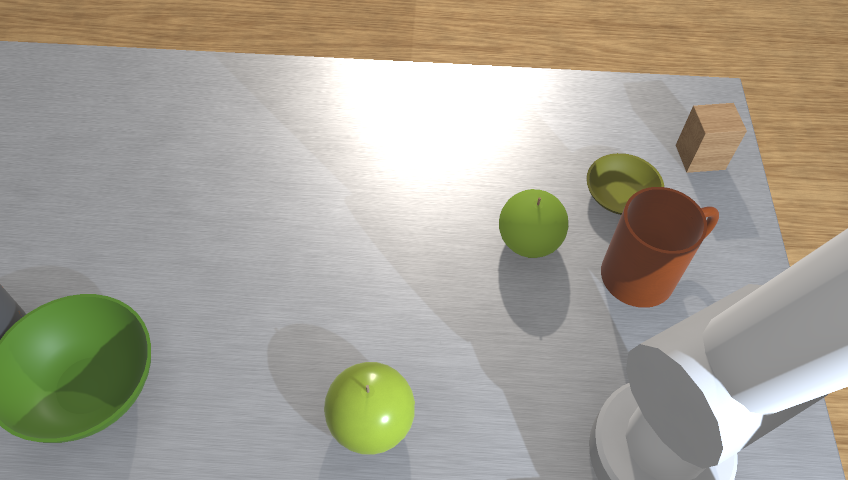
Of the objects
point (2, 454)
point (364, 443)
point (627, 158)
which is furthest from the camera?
point (627, 158)

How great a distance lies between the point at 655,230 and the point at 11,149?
708mm

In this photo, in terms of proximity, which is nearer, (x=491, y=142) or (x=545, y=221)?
(x=545, y=221)

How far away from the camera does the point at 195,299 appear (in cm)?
73.6

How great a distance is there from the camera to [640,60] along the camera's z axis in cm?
212.1

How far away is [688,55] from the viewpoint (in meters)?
2.136

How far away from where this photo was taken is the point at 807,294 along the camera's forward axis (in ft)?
1.217

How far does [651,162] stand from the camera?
0.847m

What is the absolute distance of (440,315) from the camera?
2.401 feet

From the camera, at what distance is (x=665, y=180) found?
2.731ft

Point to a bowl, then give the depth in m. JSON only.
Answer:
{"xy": [620, 179], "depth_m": 0.827}

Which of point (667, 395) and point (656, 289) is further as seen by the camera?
point (656, 289)

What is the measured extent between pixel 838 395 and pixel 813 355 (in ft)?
4.542

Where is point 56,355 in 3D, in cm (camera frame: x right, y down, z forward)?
(-33.9, 10.7, 68.9)

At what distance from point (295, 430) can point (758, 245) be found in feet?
1.669

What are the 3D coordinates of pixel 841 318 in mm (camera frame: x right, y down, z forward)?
(197, 37, 351)

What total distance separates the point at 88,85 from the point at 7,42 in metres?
0.140

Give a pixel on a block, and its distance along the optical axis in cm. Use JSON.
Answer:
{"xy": [710, 137], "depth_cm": 79.1}

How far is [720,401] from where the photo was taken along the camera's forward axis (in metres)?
0.458
